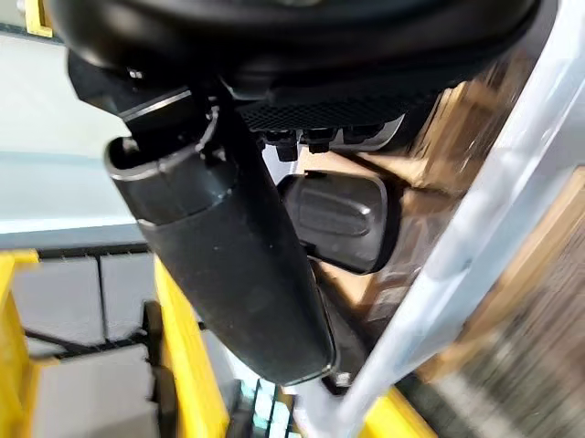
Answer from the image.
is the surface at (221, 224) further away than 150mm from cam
no
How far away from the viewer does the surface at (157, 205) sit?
about 6.2cm
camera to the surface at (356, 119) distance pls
about 7.2cm
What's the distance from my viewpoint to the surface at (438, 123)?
about 33.0cm
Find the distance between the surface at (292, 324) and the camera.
about 8.4cm
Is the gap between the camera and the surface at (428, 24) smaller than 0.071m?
yes
